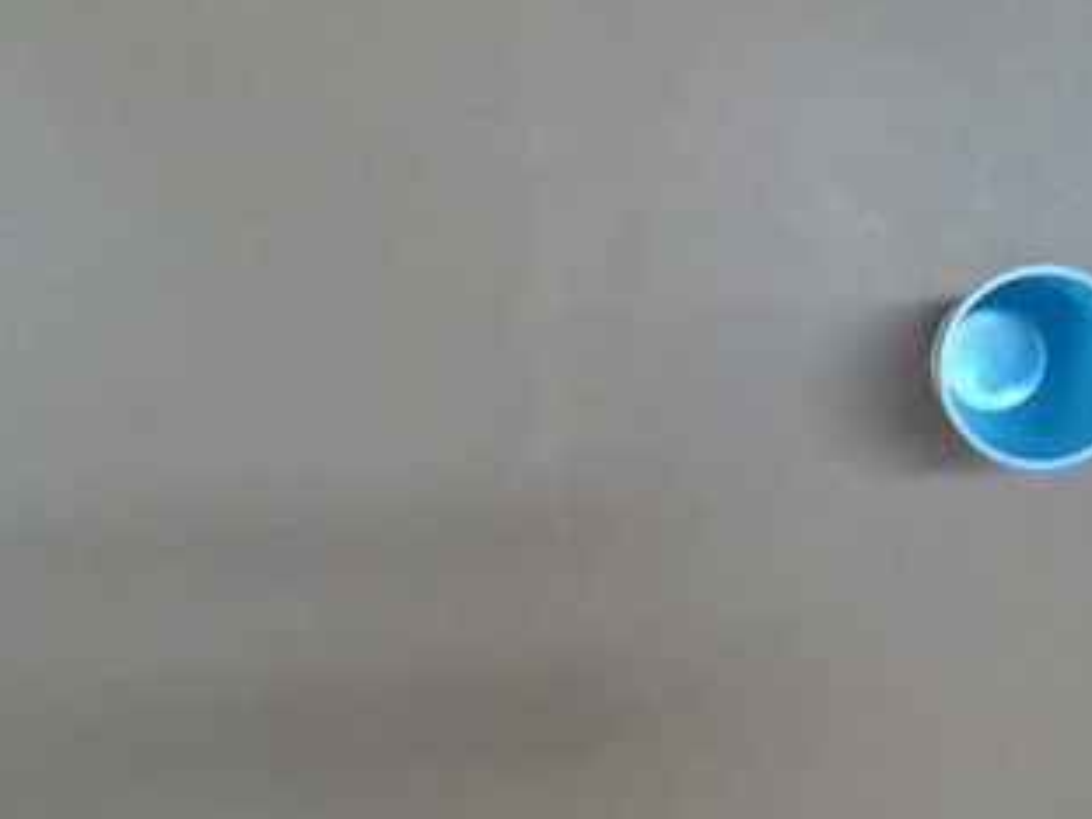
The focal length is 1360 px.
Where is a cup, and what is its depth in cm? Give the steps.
Position in the image: (1041, 351)
Edges: (1037, 267), (1037, 467)
Apparent size = 467 − 267 = 200 px
Actual size ≈ 8.5 cm
Distance from the camera = focal length × actual size / apparent size = 1360 × 8.5 / 200 = 57.8 cm
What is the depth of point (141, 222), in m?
0.63
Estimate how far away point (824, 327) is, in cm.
63.0
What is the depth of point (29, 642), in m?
0.66
